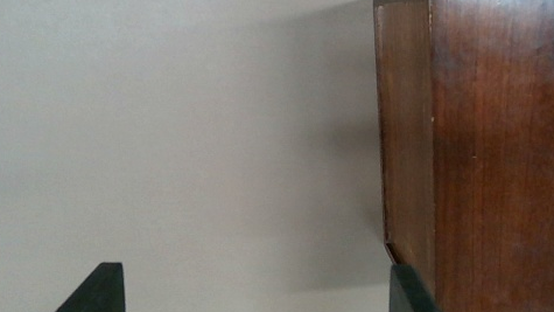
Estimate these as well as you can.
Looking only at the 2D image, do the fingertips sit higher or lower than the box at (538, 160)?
lower
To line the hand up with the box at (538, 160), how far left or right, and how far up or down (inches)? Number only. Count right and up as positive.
[+9.3, +0.1]
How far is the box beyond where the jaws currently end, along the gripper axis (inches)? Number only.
9.4
